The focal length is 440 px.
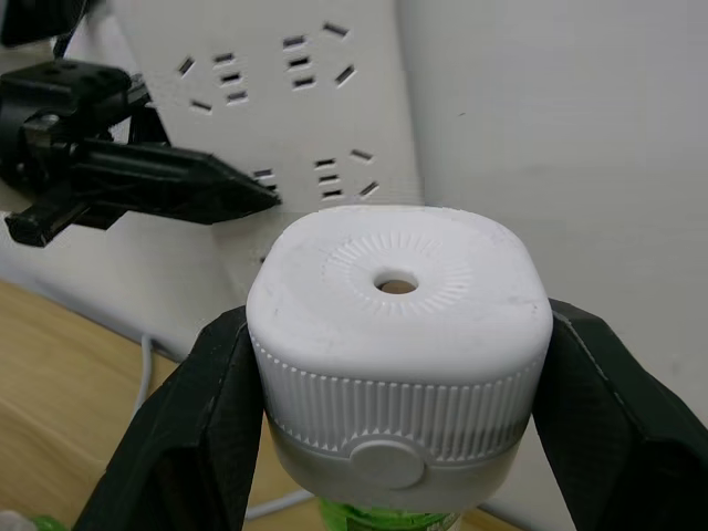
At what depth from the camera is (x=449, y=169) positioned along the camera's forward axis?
0.200 meters

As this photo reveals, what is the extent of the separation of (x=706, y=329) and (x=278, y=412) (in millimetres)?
206

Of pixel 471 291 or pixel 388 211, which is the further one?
pixel 388 211

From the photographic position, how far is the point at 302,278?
0.084 meters

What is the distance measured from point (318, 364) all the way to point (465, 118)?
15.1cm

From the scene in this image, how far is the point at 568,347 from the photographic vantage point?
7.6 centimetres

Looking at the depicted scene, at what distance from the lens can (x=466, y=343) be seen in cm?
6.9

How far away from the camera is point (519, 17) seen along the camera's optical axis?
157 mm

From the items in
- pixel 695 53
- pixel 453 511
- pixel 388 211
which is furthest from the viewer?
pixel 695 53

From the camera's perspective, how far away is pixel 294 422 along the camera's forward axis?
0.253 feet

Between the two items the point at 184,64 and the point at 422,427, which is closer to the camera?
the point at 422,427

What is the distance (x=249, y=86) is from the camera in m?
0.157

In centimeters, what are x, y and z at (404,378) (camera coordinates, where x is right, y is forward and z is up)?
(0.8, 6.7, -1.7)

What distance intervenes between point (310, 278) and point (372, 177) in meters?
0.105

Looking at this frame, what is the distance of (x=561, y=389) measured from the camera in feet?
0.255

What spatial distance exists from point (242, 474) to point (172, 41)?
143 millimetres

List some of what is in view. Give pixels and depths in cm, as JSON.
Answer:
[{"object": "heater", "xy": [397, 343], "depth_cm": 6.9}]

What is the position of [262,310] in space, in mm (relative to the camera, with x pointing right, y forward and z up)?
(-16, 77, -8)
